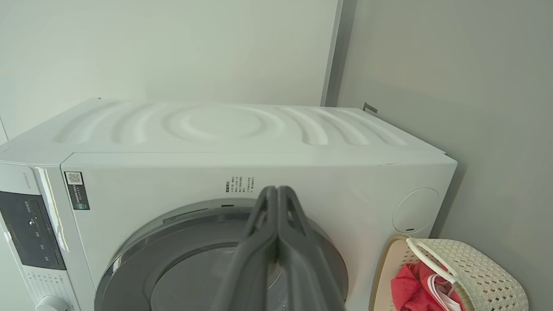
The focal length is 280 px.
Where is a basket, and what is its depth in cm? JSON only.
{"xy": [491, 294], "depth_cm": 40.3}
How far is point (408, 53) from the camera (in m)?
0.717
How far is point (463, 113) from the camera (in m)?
0.547
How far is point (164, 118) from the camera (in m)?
0.623
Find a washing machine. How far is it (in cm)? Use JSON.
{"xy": [124, 185], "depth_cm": 43.5}
